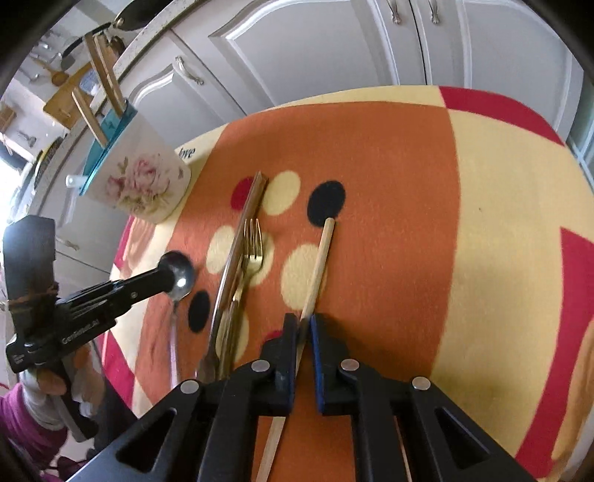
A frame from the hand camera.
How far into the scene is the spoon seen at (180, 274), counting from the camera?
16.9 cm.
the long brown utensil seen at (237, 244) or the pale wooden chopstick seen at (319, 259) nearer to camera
The pale wooden chopstick.
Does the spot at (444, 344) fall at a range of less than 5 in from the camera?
Yes.
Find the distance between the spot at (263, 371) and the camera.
7.8 cm.
